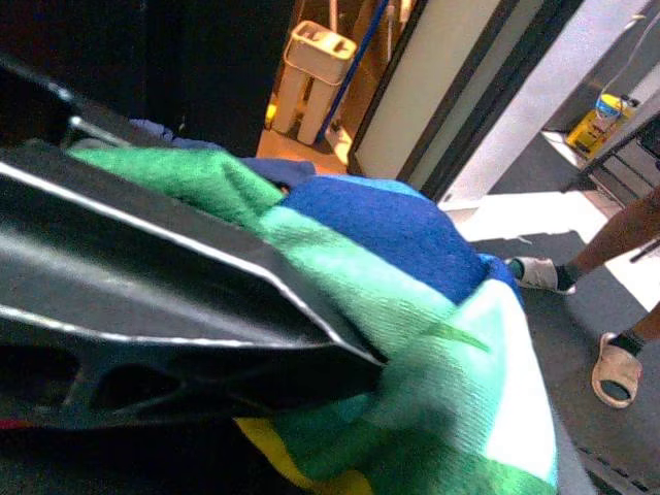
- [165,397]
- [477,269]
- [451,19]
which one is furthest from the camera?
[451,19]

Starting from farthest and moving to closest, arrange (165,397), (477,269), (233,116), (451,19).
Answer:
1. (451,19)
2. (233,116)
3. (477,269)
4. (165,397)

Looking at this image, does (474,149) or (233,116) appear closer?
(233,116)

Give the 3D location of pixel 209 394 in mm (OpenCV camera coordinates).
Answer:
(-19, 24, 67)

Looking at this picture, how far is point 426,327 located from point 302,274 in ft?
0.076

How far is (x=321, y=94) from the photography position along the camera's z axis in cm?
117.9

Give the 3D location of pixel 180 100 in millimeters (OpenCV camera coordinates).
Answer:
(-145, -139, 405)

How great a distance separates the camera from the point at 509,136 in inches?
40.88

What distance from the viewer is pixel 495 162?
109.1 cm

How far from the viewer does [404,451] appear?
69mm

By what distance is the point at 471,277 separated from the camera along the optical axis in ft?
0.271

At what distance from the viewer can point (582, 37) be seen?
910 millimetres

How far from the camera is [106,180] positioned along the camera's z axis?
60 millimetres

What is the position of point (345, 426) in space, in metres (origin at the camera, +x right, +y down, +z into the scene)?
(0.003, 0.035, 0.078)

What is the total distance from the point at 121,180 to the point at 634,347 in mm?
1295

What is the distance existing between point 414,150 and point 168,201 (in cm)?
98.7

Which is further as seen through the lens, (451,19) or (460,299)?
(451,19)

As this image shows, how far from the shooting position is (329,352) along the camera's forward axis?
0.067 m

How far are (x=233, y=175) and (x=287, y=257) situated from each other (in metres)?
0.017

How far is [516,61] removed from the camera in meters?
0.905

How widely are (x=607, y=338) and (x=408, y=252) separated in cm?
127.5

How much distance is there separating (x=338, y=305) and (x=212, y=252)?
25 millimetres

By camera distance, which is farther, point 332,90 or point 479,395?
point 332,90
